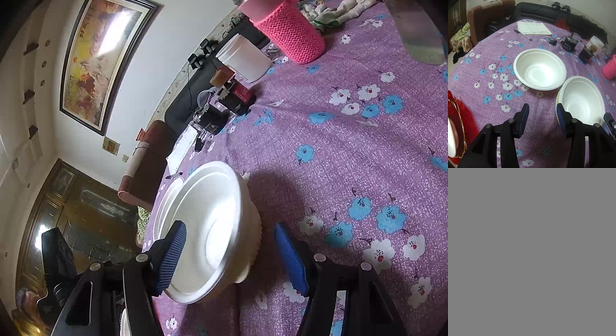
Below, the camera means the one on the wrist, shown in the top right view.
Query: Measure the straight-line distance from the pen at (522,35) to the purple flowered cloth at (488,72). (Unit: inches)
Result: 9.2 in.
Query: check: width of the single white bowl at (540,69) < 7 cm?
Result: No.
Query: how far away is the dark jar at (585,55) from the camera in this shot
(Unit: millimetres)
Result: 290 mm.
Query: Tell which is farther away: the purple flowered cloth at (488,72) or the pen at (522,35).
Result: The pen.
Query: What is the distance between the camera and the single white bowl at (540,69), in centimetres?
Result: 23.2 cm.
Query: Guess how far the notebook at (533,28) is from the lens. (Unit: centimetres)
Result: 36.9 cm.
